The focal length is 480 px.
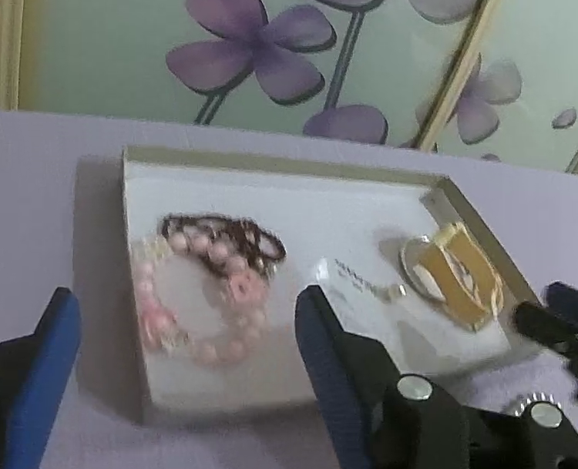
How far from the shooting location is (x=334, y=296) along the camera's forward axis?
0.990 feet

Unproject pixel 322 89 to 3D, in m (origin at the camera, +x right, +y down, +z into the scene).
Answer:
(0.065, -0.252, 0.810)

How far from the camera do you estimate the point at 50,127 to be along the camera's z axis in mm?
325

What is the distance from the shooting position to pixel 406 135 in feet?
3.161

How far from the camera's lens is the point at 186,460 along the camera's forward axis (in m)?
0.193

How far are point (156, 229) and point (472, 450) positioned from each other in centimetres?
24.2

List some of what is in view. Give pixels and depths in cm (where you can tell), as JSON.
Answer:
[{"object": "dark maroon bead bracelet", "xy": [226, 239]}, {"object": "pink bead bracelet", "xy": [199, 307]}, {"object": "shallow white tray", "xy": [269, 168], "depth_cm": 35.3}]

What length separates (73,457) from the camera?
0.173 m

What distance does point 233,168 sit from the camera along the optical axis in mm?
341

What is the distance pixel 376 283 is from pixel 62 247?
0.207 meters

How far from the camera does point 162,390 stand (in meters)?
0.210

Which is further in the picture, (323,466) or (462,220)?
(462,220)

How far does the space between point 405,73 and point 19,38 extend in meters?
0.675

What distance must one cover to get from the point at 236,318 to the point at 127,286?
63mm

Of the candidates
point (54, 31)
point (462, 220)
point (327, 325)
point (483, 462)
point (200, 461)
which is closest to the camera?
point (483, 462)

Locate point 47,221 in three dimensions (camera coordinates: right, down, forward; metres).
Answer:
(-0.145, -0.006, 0.260)

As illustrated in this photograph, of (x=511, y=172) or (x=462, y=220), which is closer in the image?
(x=462, y=220)

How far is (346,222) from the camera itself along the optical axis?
1.191 ft
